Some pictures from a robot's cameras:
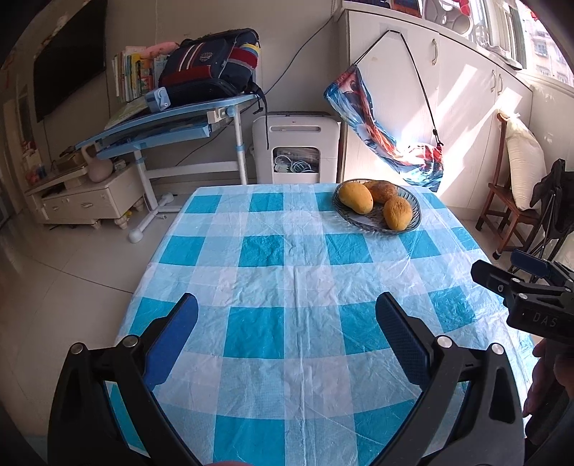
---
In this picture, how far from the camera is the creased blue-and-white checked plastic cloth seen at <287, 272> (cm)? 24.9
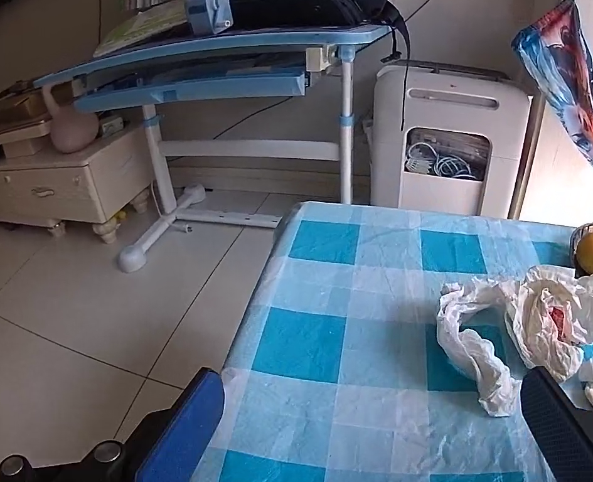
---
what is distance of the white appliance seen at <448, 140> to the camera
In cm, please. 84.1
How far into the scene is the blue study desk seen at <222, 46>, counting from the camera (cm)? 56.8
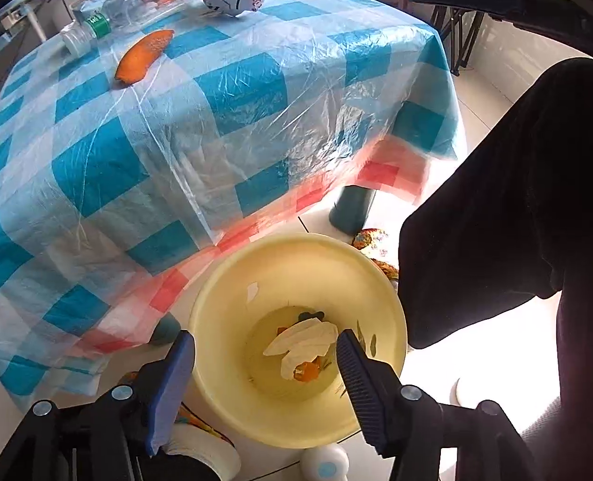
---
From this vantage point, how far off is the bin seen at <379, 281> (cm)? 29.1
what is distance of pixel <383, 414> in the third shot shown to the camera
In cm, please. 6.7
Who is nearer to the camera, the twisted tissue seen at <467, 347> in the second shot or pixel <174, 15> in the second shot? twisted tissue seen at <467, 347> in the second shot
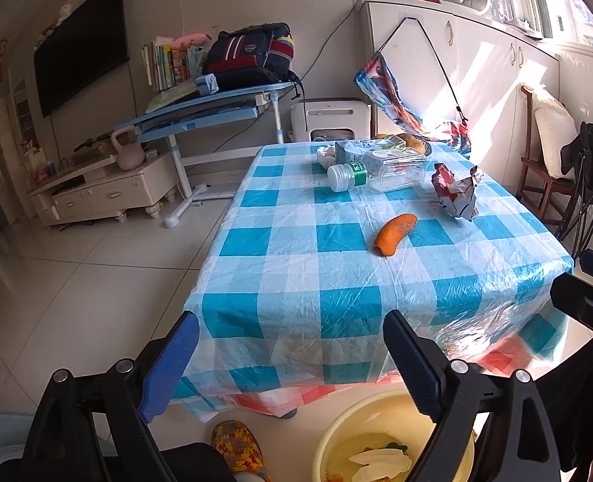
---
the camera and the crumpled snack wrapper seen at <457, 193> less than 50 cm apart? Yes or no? yes
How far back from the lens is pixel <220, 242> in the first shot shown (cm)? 29.2
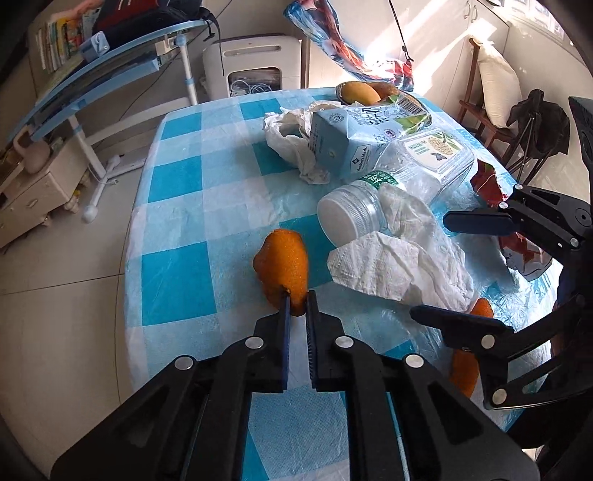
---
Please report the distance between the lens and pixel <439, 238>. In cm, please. 13.0
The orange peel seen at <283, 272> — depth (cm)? 12.1
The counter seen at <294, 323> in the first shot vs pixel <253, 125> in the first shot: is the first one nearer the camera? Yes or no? yes
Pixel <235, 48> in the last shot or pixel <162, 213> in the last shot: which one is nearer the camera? pixel <162, 213> in the last shot
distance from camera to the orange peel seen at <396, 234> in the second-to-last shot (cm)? 26.7
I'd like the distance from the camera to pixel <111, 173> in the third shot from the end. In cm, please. 15.2
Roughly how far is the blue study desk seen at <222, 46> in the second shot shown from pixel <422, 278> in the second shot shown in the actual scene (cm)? 49.7
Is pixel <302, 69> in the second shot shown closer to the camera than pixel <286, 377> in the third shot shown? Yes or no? no
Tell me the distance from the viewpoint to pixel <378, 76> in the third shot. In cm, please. 22.6
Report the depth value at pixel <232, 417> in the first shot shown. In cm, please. 12.5
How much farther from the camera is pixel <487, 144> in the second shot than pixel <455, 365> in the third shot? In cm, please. 31.0
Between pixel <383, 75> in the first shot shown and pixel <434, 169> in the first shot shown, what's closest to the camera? pixel <383, 75> in the first shot shown
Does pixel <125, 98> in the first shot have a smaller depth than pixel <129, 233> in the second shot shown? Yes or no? yes
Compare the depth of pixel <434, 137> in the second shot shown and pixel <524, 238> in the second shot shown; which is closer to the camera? pixel <524, 238> in the second shot shown
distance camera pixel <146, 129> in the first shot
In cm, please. 65.8
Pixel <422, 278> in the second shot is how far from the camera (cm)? 29.3
